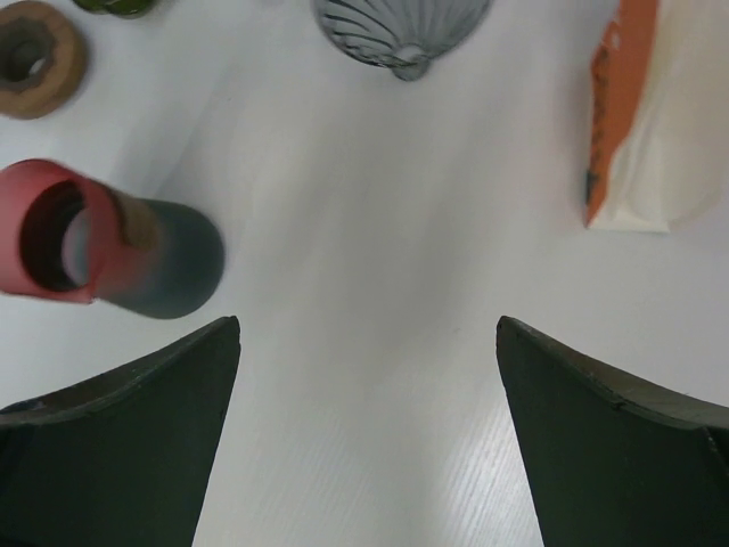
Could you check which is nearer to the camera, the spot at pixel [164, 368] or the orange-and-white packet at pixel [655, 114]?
The spot at pixel [164, 368].
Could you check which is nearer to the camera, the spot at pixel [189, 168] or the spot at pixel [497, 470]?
The spot at pixel [497, 470].
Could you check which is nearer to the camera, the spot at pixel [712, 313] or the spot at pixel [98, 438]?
The spot at pixel [98, 438].
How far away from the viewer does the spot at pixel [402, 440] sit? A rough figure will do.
31 cm.
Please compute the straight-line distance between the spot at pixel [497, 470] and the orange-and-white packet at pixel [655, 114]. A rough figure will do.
23 cm.
